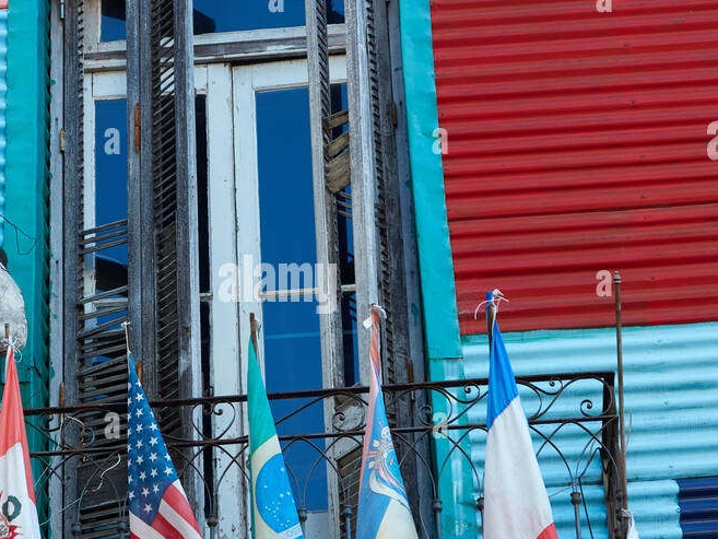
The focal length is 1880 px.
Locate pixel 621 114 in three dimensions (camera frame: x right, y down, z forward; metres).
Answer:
(1.39, -0.82, 10.06)

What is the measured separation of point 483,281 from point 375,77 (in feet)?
4.21

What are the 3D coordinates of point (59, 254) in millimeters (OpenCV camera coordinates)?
(-1604, -83, 10004)

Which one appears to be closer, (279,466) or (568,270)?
(279,466)

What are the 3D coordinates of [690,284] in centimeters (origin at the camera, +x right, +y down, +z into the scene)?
(171, 8, 977)

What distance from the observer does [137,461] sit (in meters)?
8.17

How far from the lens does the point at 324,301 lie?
918 cm

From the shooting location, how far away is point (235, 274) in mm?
9799

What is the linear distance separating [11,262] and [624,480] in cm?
338

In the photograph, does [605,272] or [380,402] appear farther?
[605,272]

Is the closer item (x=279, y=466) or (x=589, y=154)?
(x=279, y=466)

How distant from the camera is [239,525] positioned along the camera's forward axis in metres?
9.30

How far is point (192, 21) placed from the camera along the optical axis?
989 cm

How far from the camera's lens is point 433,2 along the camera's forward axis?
10.3 m

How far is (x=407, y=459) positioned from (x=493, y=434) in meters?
1.14

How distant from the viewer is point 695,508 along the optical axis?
9311mm

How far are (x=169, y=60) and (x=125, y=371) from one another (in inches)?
65.3

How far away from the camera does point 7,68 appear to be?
10175 mm

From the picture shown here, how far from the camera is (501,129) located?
32.9 ft

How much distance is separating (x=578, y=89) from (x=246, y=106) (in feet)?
5.88

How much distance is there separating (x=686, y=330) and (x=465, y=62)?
1876mm
